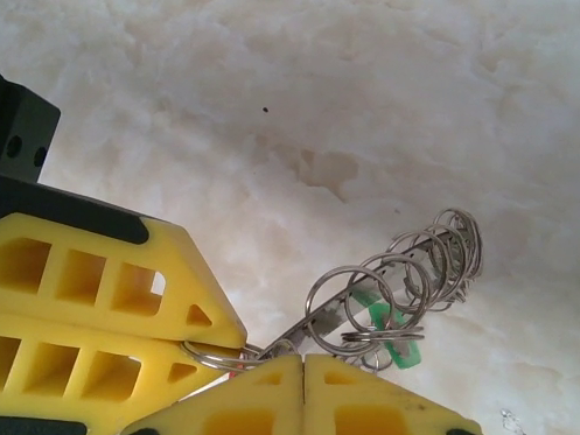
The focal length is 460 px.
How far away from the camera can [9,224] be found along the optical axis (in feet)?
0.295

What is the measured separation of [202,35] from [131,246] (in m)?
0.290

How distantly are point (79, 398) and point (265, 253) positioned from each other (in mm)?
183

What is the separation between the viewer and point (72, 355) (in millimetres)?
105

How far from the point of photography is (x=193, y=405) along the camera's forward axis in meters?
0.072

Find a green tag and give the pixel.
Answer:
(406, 356)

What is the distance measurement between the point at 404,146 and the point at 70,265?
0.204 metres

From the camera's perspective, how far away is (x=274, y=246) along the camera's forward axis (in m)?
0.276

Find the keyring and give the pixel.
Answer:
[420,248]

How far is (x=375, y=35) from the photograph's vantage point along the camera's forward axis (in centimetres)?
28.7

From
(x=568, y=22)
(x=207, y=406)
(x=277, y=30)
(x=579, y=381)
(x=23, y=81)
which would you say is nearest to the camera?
(x=207, y=406)

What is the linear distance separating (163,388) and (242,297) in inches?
6.78

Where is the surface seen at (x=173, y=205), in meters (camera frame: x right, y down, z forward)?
(-0.079, -0.008, 0.314)

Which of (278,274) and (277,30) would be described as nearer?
(278,274)

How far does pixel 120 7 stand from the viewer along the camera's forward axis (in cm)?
39.7

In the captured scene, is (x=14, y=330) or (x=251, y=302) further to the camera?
(x=251, y=302)

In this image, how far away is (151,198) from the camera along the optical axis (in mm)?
324

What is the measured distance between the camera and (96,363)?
99 mm

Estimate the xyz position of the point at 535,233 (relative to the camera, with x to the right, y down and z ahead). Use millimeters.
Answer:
(120, 8, 221)
